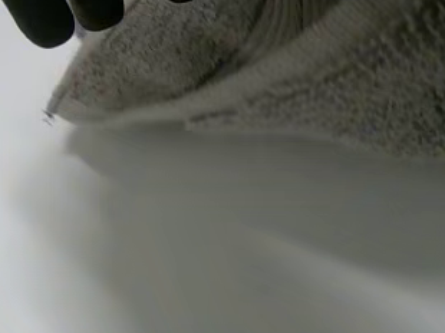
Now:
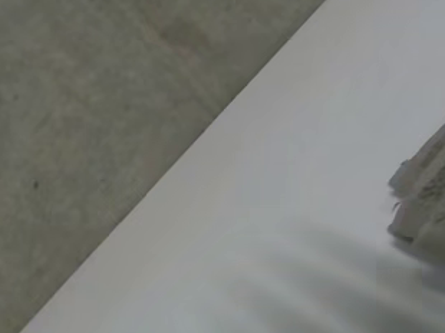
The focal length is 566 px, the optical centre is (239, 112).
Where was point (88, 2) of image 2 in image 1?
out of view
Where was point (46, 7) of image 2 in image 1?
out of view
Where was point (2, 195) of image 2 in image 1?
out of view
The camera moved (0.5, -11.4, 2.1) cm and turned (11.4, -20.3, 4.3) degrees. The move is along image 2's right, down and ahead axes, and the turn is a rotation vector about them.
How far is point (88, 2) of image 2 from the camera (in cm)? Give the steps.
Match in image 1: out of view, so can't triangulate
Depth by eye ≈ 63.4 cm
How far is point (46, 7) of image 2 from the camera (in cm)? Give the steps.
Match in image 1: out of view, so can't triangulate
Depth by eye ≈ 61.6 cm
